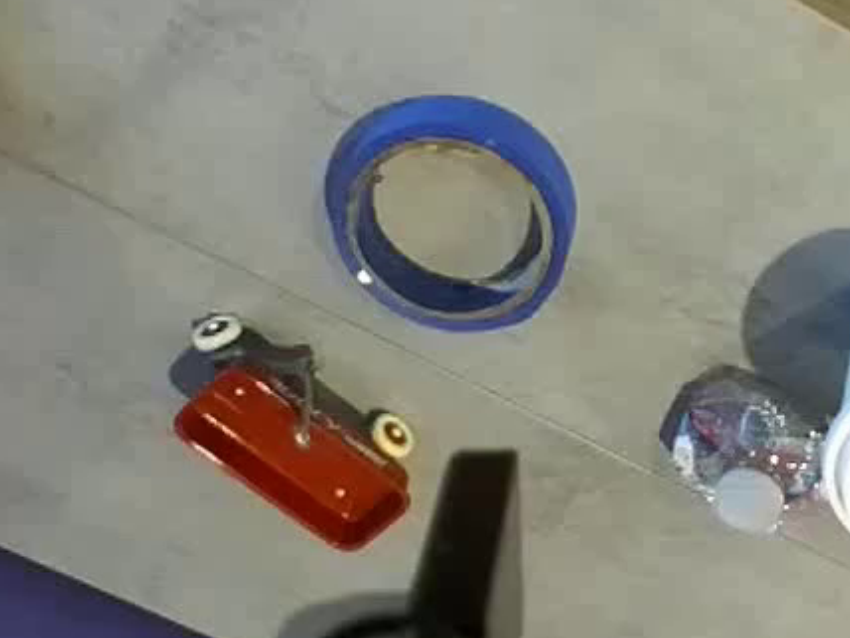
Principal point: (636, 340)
1. How many inches is the blue tape roll from the camera along each axis? The axes are x right, y down, z forward; give signed x, y, z.
(-3.1, -0.7, 23.8)
